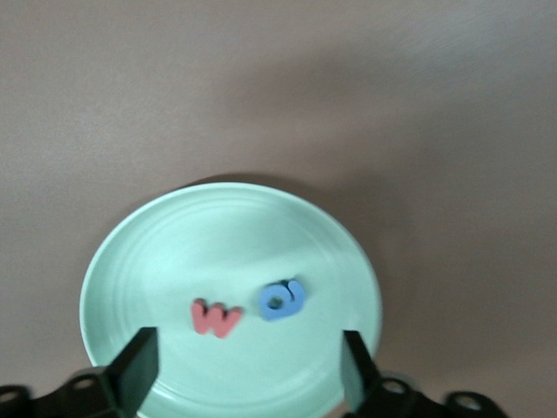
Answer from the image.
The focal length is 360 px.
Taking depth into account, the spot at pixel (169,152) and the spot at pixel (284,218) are 87 mm apart.
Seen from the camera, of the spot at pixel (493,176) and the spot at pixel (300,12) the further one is the spot at pixel (493,176).
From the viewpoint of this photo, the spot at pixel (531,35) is 230 mm away.
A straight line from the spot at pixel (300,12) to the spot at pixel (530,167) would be 188 mm long.
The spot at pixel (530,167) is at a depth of 253 mm.
